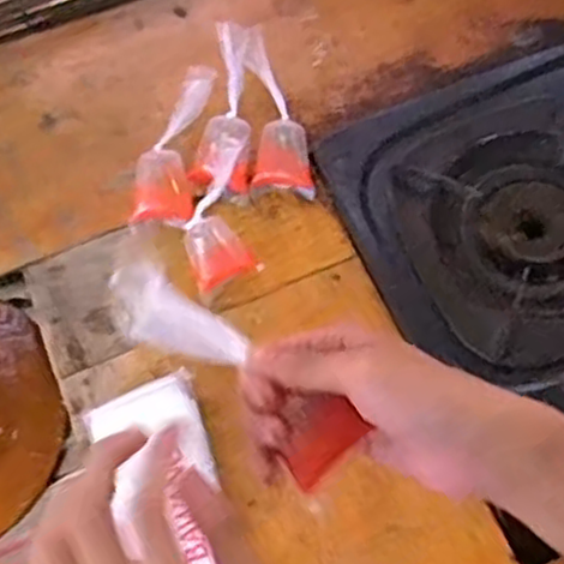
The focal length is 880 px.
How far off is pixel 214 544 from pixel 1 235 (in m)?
0.416

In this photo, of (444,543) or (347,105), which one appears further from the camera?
(347,105)

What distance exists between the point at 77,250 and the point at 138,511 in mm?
387

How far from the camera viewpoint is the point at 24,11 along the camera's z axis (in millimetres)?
847

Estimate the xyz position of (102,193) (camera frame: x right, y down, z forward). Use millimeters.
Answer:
(-146, -74, 753)

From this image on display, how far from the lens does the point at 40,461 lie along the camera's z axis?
713 millimetres

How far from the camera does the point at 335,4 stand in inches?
31.58

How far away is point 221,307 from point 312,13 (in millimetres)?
293

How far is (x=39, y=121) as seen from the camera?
0.773m

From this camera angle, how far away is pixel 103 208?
2.460ft

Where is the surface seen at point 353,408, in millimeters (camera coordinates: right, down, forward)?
(35, 59, 419)

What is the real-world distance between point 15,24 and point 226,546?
61.3cm

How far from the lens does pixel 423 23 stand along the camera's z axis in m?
0.787

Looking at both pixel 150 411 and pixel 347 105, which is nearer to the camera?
pixel 150 411

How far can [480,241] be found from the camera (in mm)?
693

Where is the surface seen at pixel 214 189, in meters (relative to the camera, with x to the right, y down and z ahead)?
(-0.052, -0.075, 0.715)

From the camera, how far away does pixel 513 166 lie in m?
0.702

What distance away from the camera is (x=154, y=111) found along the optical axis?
0.768 m

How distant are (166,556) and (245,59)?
0.491m
